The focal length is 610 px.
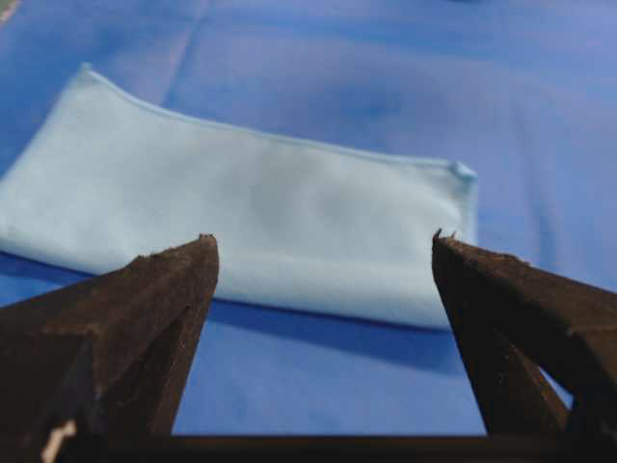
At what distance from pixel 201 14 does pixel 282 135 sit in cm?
17.7

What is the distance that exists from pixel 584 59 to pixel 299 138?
0.940 feet

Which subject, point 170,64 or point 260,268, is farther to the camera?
point 170,64

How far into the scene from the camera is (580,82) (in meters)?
0.53

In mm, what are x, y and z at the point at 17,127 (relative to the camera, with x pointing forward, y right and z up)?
(452, -207, 74)

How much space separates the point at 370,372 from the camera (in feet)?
1.11

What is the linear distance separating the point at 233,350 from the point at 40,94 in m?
0.27

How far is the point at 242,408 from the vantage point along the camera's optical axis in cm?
32.2

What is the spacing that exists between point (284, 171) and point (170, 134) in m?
0.09

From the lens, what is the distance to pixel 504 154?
18.22 inches

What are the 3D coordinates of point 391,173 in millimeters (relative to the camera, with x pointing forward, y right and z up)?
(426, 66, 38)

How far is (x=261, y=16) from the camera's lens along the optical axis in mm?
564

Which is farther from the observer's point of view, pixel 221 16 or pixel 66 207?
pixel 221 16

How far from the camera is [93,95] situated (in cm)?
46.9

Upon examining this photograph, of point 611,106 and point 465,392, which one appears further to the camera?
point 611,106

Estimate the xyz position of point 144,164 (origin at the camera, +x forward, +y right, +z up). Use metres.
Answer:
(0.425, -0.106, 0.044)

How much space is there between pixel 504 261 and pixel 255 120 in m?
0.37

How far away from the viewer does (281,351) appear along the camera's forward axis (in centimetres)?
34.5

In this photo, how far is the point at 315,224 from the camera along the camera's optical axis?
0.39m

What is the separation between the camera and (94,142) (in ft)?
1.44

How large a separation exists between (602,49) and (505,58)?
99mm
